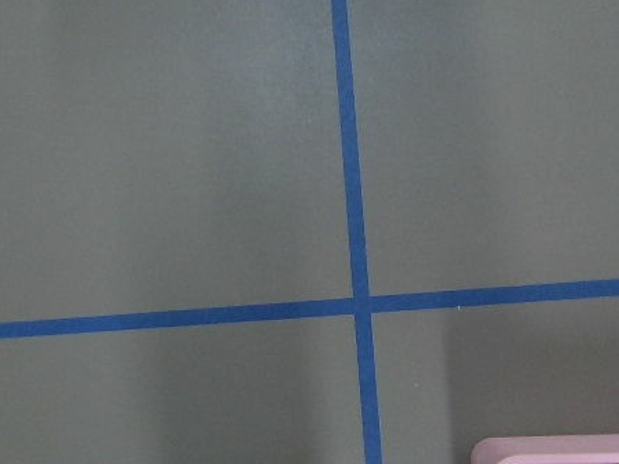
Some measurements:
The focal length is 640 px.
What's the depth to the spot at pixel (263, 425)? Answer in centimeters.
about 37.9cm
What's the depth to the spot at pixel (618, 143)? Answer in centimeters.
about 38.6cm
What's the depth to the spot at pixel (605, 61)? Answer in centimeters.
about 39.4cm
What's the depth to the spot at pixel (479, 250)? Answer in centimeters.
about 38.4cm
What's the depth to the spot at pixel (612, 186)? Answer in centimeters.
about 38.3cm
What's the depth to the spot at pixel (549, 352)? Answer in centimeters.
about 37.2cm
